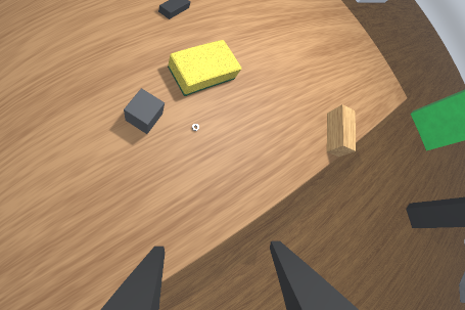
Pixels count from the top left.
Input: I want to know how far the sponge located at column 203, row 67 is from the camera. (Unit: inches) Roughly is fine.
Output: 14 inches.
Input: Do I correct left or right to get aligned with point column 128, row 30?
Output: Left.
Input: left or right to line up w/ the block located at column 174, row 6?
Output: Left.
Input: State the distance between the gripper fingertips and the block located at column 143, row 111. (Unit: inches) Roughly is fine.
Output: 9 inches.
Input: In which direction and by how much should the end effector translate sideways to align with the block located at column 340, row 131? (Unit: inches) Roughly is fine.
Output: Right 9 inches.
Input: How far away from the viewer does the block located at column 174, row 6 sit? (Unit: inches) Roughly is fine.
Output: 15 inches.
Input: The gripper should point straight at the sponge located at column 203, row 67. How far must it move in each in-plane direction? (Unit: inches) Roughly is fine.
Output: Left 0 inches and up 5 inches.
Input: Test item: indicate whether point column 290, row 120 is located left or right of the gripper.
Output: Right.
